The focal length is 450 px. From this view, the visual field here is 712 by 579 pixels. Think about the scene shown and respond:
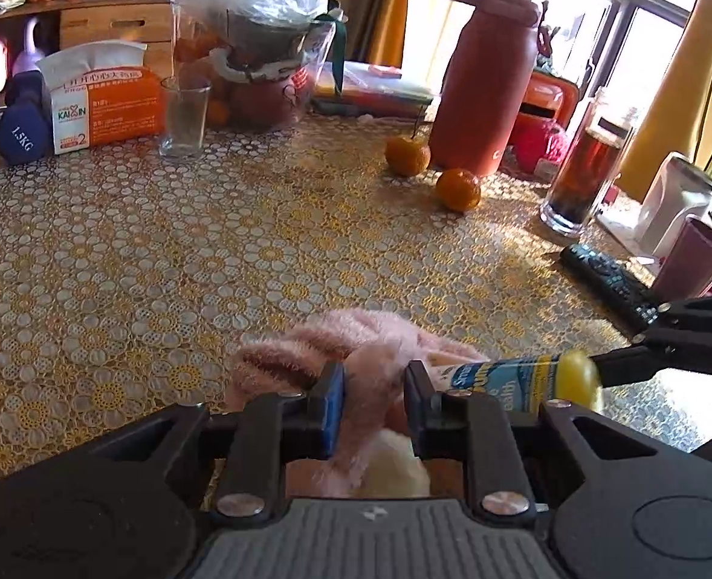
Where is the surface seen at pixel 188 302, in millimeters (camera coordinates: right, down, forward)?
(-115, 10, 297)

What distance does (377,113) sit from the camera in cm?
63.8

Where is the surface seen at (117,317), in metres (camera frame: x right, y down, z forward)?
(-0.157, 0.020, 0.269)

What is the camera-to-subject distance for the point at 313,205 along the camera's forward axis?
0.425 meters

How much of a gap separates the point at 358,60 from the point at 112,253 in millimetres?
1544

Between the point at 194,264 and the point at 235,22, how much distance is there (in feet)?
0.907

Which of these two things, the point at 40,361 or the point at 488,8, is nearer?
the point at 40,361

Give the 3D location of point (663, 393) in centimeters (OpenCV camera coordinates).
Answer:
(27.6, 9.9, 33.3)

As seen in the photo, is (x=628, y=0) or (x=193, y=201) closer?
(x=193, y=201)

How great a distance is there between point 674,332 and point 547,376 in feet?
0.237

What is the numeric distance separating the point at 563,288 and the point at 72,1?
1.672 metres

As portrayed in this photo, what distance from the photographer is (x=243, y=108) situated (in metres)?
0.503

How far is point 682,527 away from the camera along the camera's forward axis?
46 mm

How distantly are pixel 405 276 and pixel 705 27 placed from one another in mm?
988

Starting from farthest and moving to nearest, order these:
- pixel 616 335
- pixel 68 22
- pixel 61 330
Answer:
pixel 68 22
pixel 616 335
pixel 61 330

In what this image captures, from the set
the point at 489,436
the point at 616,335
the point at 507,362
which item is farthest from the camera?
the point at 616,335

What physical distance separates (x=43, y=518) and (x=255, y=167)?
0.441m

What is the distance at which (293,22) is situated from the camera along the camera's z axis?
0.440 m

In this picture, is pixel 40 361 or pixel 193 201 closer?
pixel 40 361

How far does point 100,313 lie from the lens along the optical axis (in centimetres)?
26.8

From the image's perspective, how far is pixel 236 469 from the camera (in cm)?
7.1

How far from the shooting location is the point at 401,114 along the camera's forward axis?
0.653 m

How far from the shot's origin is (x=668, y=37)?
1.960 meters
